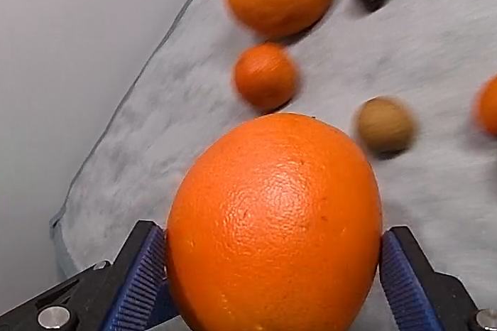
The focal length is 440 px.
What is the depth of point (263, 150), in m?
0.116
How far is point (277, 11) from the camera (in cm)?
23.1
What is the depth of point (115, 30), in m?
0.359
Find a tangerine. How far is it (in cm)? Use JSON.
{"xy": [274, 222], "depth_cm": 10.3}
